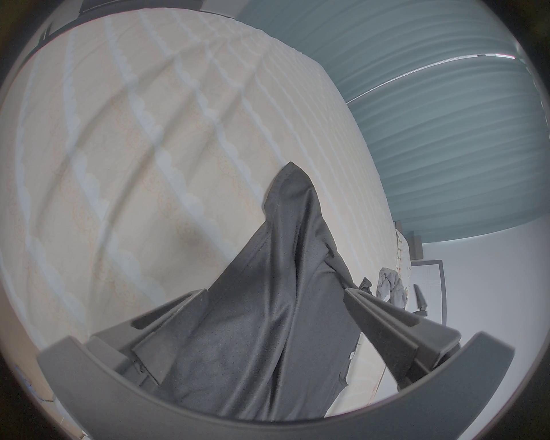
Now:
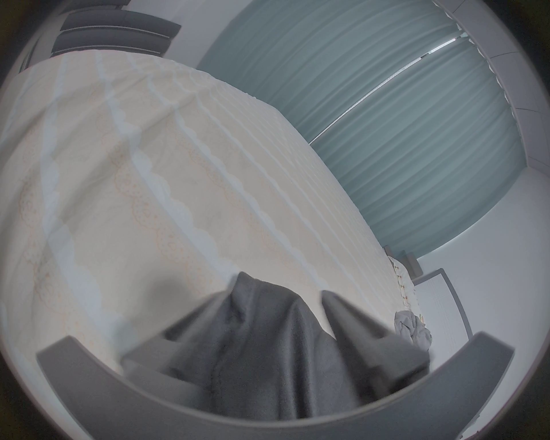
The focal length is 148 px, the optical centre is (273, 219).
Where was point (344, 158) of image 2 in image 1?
[378, 125]
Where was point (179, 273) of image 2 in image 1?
[268, 154]
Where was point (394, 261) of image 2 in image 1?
[399, 235]
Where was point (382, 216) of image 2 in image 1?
[401, 192]
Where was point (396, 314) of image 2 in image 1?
[383, 268]
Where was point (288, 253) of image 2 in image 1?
[312, 169]
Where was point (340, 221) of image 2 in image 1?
[354, 172]
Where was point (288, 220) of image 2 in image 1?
[315, 153]
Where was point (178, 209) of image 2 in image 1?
[266, 130]
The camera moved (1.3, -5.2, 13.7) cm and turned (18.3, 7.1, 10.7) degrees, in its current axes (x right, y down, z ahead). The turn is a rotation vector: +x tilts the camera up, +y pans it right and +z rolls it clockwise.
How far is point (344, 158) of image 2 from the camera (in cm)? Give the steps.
In image 1: (378, 125)
Lens distortion: too large to triangulate
Depth ≈ 115.1 cm
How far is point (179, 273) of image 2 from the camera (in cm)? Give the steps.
In image 1: (268, 154)
Lens distortion: too large to triangulate
Depth ≈ 7.8 cm
